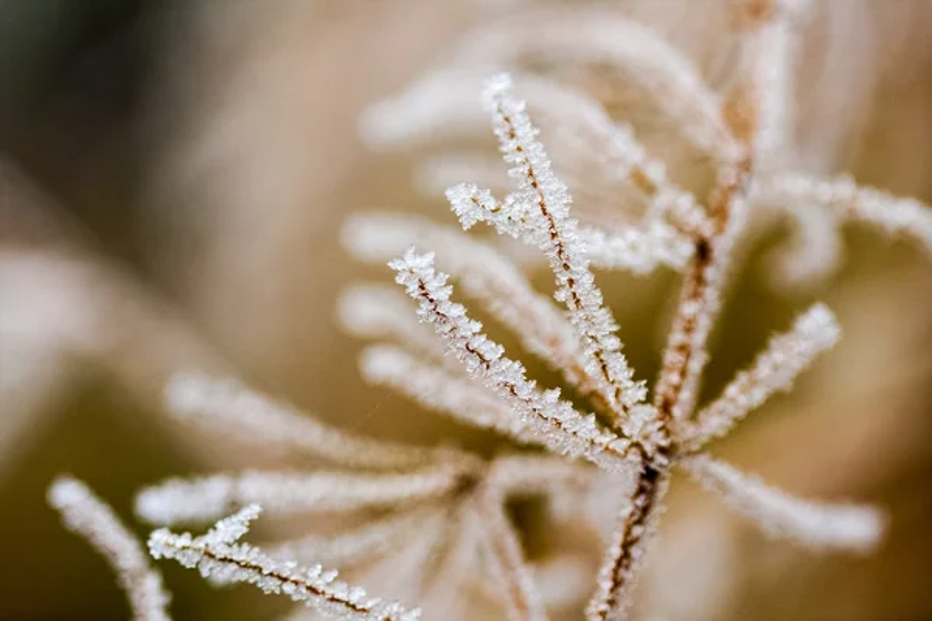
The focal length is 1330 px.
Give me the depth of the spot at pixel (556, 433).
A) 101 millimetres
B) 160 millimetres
A
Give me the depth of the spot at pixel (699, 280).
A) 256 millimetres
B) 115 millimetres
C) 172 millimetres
B
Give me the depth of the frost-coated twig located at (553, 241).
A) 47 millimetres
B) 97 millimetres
B
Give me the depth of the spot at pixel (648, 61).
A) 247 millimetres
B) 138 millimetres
B
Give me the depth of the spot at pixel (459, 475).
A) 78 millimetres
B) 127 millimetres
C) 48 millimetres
B
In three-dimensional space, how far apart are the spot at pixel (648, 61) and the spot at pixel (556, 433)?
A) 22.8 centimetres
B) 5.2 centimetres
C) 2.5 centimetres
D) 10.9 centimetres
B
